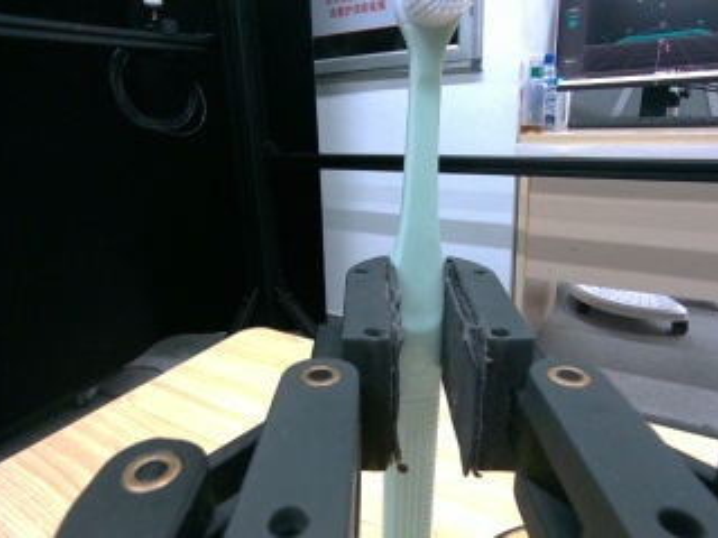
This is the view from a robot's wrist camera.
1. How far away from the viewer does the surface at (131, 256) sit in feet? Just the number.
4.4
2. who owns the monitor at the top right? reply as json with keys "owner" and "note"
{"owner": null, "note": "can't tell who owns it from a photo"}
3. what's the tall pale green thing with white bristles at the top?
it's a toothbrush.
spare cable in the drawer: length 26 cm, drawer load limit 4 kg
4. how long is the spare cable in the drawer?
26 cm
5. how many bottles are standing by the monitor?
two bottles
